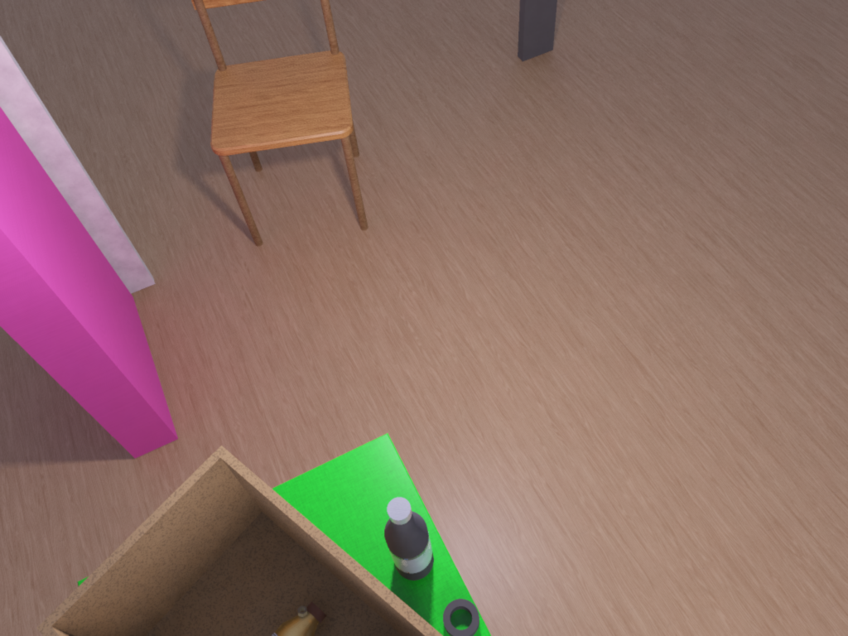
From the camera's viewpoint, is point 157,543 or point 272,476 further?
point 272,476

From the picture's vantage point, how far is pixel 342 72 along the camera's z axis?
2.338 metres

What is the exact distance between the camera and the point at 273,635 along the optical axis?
1.004 metres

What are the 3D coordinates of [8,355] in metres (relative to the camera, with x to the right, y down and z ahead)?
(-1.371, 0.124, 2.364)

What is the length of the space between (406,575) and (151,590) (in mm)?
361

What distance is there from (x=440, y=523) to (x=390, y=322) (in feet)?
2.239

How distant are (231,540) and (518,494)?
103.1cm

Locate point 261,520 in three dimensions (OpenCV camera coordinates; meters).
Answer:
(-0.260, 0.324, 1.145)

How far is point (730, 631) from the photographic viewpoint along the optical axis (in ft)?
5.719

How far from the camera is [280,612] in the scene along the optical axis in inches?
41.88

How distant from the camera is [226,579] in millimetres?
1097

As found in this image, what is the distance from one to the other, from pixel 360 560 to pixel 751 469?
132.0cm

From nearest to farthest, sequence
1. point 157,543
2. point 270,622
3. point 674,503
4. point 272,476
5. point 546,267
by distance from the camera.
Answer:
1. point 157,543
2. point 270,622
3. point 674,503
4. point 272,476
5. point 546,267

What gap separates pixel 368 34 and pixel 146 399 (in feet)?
6.636

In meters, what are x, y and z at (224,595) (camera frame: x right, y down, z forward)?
(-0.301, 0.419, 1.084)

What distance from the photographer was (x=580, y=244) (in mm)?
2450

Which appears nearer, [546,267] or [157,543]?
[157,543]

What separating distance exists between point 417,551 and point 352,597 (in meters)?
0.172

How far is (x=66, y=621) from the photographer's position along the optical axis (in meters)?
0.885

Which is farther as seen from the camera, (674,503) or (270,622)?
(674,503)

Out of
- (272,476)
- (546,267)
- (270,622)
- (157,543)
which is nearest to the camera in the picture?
(157,543)

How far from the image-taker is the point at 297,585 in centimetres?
108.4

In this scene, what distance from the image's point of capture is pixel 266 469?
81.54 inches
